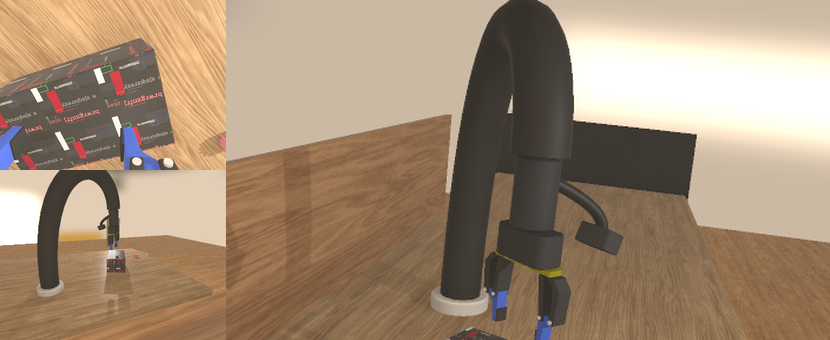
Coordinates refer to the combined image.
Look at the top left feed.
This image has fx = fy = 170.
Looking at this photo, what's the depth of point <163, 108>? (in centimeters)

13.7 centimeters.

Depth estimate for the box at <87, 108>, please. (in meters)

0.137 meters.

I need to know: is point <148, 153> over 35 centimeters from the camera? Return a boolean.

False

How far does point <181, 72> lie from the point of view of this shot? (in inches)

7.8 inches.

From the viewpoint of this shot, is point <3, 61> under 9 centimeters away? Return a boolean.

False

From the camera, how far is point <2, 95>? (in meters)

0.138 meters.

